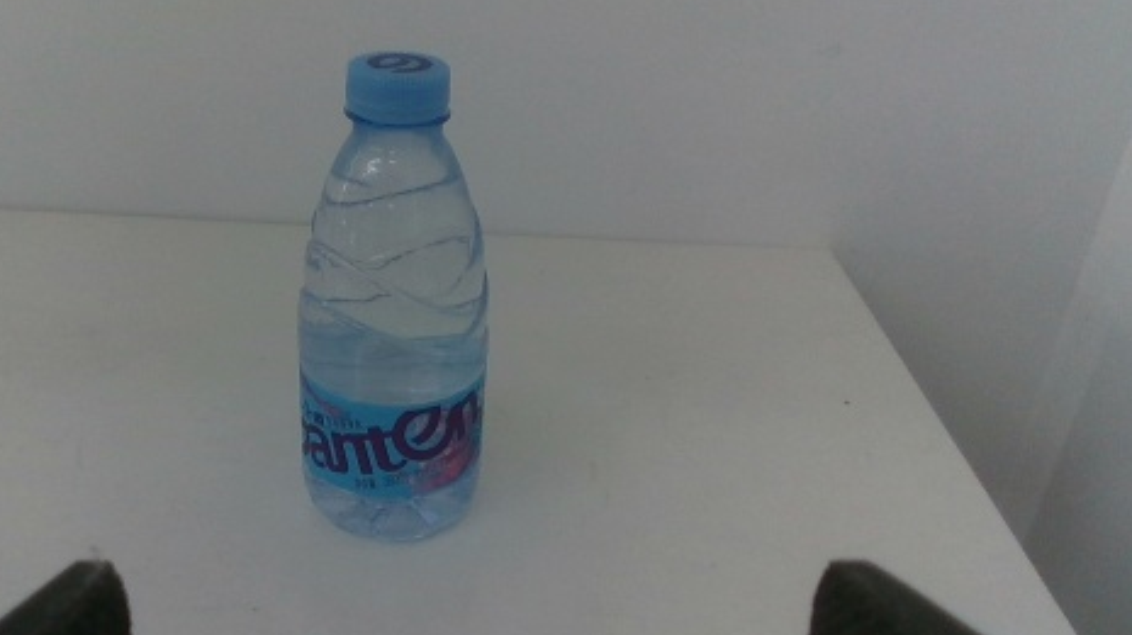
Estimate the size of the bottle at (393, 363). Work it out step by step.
Physical span: about 16.5 cm
Edge pixels: (393, 54), (393, 538)
Span in the image = 538 - 54 = 484 px
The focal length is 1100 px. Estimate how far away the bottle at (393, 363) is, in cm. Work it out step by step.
Depth = focal length * physical span / span in the image = 1100 * 16.5 / 484 = 37.5 cm
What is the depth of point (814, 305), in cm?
57.9
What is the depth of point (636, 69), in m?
0.59
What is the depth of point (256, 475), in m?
0.42
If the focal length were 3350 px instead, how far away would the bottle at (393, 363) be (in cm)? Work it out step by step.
Depth = focal length * physical span / span in the image = 3350 * 16.5 / 484 = 114.2 cm
